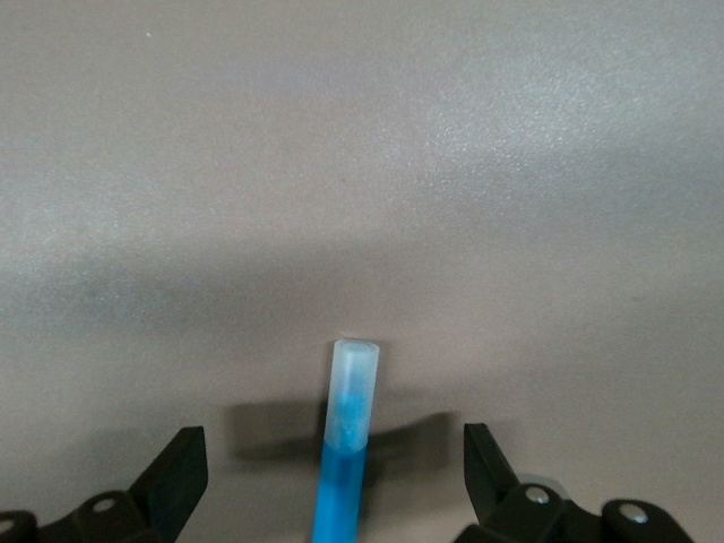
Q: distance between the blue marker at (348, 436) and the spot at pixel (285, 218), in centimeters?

Approximately 7.7 cm.

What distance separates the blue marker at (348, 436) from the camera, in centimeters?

It's about 15.0 cm away.

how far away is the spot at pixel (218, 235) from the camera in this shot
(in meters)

It's 0.150 m away.

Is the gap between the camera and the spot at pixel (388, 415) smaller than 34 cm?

yes

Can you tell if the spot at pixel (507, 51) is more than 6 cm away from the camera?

yes

